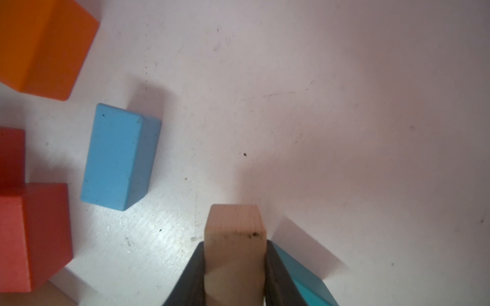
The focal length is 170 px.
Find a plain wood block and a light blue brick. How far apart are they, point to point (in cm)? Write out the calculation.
Plain wood block: pixel (235, 234), depth ≈ 7.6 cm
Light blue brick: pixel (317, 295), depth ≈ 11.7 cm
Difference in the image plane ≈ 8.0 cm
Depth difference = 11.7 - 7.6 = 4.1 cm
Total distance = sqrt(difference in the image plane^2 + depth difference^2) = sqrt(8.0^2 + 4.1^2) = 9.0 cm
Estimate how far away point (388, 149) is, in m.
0.139
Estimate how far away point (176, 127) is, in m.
0.128
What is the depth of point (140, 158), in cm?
11.1
